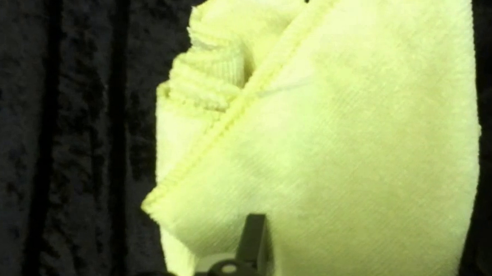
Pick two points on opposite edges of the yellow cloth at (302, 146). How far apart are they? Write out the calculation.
Physical span ≈ 12.0 cm
Edges: (157, 146), (477, 146)
Span in the image = 477 - 157 = 320 px
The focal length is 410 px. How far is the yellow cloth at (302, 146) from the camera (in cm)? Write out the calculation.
Distance from the camera = focal length · physical span / span in the image = 410 · 12.0 / 320 = 15.4 cm
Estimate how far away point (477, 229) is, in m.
0.190
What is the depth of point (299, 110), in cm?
15.0
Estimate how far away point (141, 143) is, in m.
0.200
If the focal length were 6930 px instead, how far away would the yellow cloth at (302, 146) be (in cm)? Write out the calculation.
Distance from the camera = focal length · physical span / span in the image = 6930 · 12.0 / 320 = 259.9 cm
